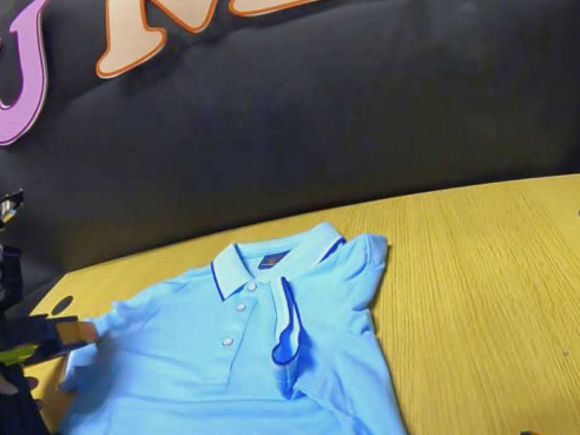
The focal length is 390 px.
Please report the distance between the lens and the surface at x=389, y=374. (Unit: inches) Tell me briefly.
Answer: Roughly 9.3 inches from the viewpoint.
For the surface at x=548, y=277 and the surface at x=428, y=429, whose distance to the camera is larger? Tell me briefly.
Answer: The surface at x=548, y=277, it's more distant.
Depth to the surface at x=144, y=137, please. (Unit: inches) Tell me briefly.
Answer: 21.0 inches from the camera.
Range to the shirt at pixel x=221, y=381, in inches? Tell me briefly.
Answer: Close to 11.2 inches.
Check which of the surface at x=469, y=230 and the surface at x=430, y=320 is farther from the camera. Tell me briefly.
Answer: The farther one is the surface at x=469, y=230.
